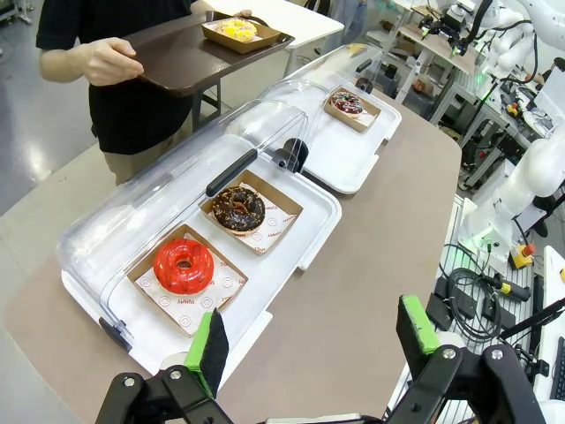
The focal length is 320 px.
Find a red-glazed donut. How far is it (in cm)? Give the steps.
Position in the image: (183, 265)
Edge pixels: (154, 267), (213, 267)
Apparent span = 213 − 154 = 59 px
Actual span ≈ 9.4 cm
Distance = focal length × actual span ÷ apparent span = 320 × 9.4 ÷ 59 = 51.0 cm
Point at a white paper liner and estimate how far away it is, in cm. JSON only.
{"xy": [185, 308], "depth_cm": 45.9}
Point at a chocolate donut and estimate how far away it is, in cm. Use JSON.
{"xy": [238, 208], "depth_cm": 59.1}
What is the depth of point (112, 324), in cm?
40.3
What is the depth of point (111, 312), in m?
0.411
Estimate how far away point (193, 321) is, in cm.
45.1
